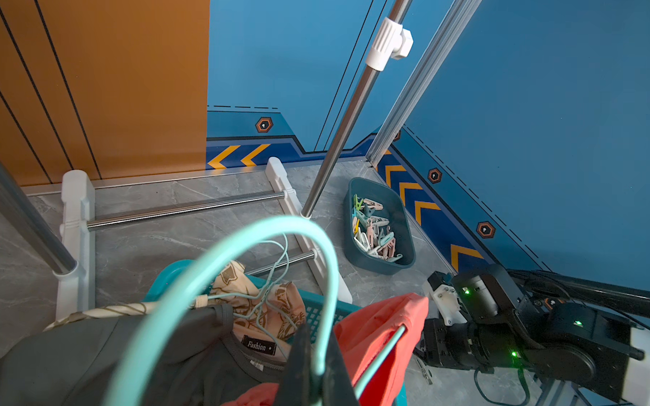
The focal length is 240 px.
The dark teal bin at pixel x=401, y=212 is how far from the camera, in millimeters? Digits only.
675
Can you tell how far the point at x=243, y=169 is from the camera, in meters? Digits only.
0.634
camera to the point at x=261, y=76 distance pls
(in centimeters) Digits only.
50.6
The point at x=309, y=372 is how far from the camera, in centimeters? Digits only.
7.0
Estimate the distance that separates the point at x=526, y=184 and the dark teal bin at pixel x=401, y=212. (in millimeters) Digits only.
286
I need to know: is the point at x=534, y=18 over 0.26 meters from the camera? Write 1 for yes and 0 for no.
1
